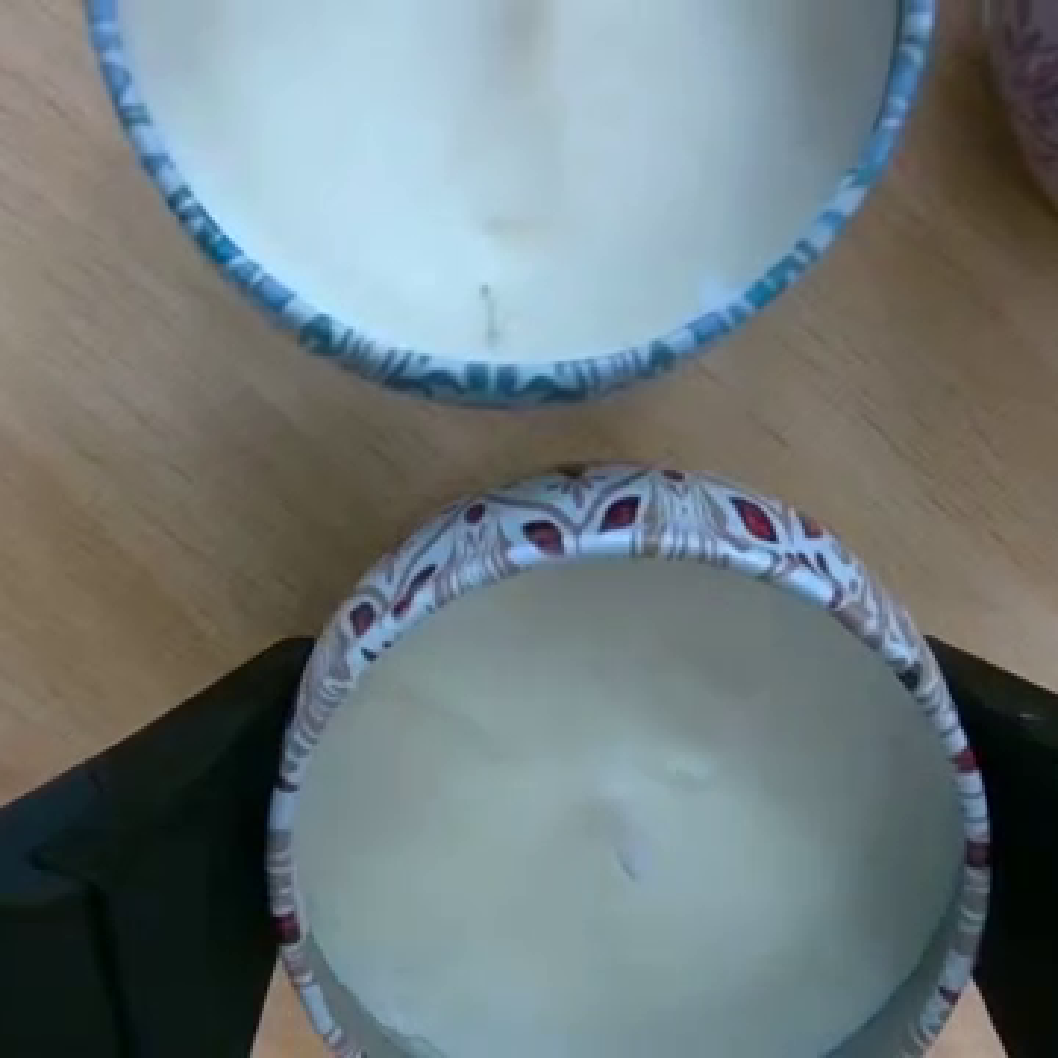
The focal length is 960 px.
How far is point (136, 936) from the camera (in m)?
0.064
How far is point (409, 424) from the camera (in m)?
0.107
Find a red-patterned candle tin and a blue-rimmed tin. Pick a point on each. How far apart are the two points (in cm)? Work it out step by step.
Red-patterned candle tin: pixel (630, 780), depth ≈ 9.3 cm
Blue-rimmed tin: pixel (489, 177), depth ≈ 7.7 cm
Difference in the image plane ≈ 5.4 cm
Depth difference = 9.3 - 7.7 = 1.6 cm
Straight-line distance = √(difference in the image plane² + depth difference²) = √(5.4² + 1.6²) = 5.6 cm
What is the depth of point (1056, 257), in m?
0.107
